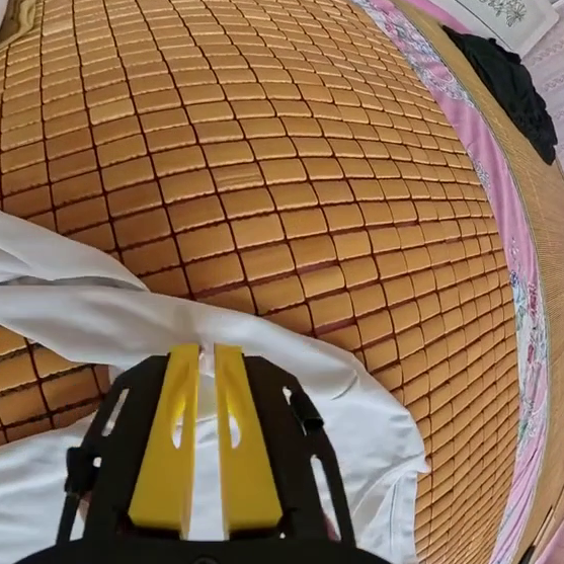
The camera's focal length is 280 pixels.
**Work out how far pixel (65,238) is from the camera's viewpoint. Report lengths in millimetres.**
143 mm

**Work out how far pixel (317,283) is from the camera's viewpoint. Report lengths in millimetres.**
221 mm

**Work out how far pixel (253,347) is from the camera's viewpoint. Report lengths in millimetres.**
183 mm

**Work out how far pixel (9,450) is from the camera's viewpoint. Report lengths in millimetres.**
106 mm

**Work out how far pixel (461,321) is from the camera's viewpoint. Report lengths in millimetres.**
298 mm

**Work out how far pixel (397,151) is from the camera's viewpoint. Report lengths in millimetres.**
300 mm

